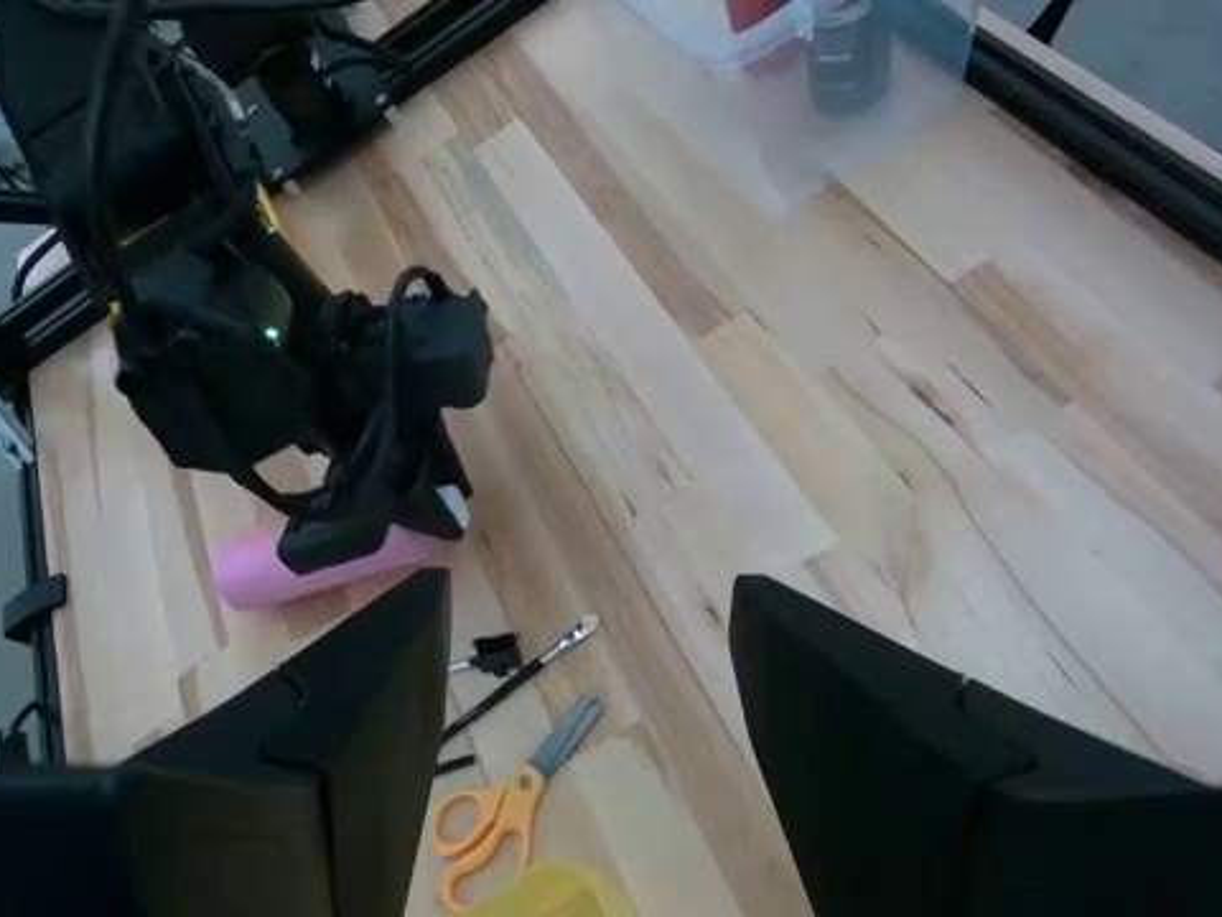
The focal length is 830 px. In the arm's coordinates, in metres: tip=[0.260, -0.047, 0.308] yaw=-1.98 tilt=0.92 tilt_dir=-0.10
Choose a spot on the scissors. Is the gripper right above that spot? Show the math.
Scissors: at (505, 803)
Where the gripper would land: (810, 824)
Offset right in the image ≈ -0.147 m
Offset up in the image ≈ 0.015 m
Image right, in the arm's axes = (cos(yaw), sin(yaw)) = (cos(-1.98), sin(-1.98)) = (-0.398, -0.917)
Image up, in the arm's axes = (-sin(yaw), cos(yaw)) = (0.917, -0.398)
Move = offset right · image right + offset up · image up = -0.147 · (-0.398, -0.917) + 0.015 · (0.917, -0.398) = (0.072, 0.129) m
Goal = tip + move = (0.260, -0.047) + (0.072, 0.129) = (0.332, 0.082) m
Distance to move = √(0.072² + 0.129²) = 0.148 m
Lined up (within 0.02 m)? 0.148 ≥ 0.02, so no
